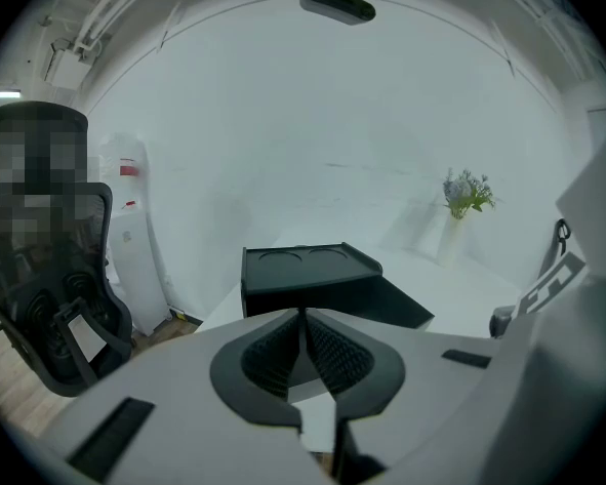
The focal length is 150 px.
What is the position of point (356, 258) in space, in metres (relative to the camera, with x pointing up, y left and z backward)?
(-0.033, -0.106, -0.298)

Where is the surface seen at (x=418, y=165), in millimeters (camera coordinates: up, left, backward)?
(279, -428, -454)

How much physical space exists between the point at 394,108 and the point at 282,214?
59.0cm

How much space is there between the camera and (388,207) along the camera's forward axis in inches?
20.52

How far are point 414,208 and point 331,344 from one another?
618mm

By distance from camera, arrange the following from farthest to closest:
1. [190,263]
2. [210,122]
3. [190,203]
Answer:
[190,263]
[190,203]
[210,122]

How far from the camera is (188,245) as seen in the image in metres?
0.705

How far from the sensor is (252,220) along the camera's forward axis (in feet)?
2.003

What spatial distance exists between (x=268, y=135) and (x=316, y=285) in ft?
1.839

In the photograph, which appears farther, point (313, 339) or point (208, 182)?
point (208, 182)

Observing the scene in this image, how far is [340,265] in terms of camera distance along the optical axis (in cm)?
26.8

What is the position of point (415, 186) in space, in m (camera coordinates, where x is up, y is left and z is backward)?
(0.206, -0.419, -0.479)

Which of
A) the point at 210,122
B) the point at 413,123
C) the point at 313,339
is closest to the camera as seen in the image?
the point at 313,339

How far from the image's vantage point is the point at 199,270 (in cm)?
74.2

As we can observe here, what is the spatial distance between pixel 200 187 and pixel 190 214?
0.503ft

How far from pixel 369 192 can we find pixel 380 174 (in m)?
0.076

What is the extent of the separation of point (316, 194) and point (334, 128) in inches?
9.77

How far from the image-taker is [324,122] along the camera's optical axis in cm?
45.8

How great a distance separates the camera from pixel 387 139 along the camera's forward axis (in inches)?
17.56

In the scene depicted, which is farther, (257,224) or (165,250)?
(165,250)

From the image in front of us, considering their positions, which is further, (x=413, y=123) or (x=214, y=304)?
(x=214, y=304)

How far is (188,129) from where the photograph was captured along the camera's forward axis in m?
0.515

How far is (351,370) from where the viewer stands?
2.49 inches
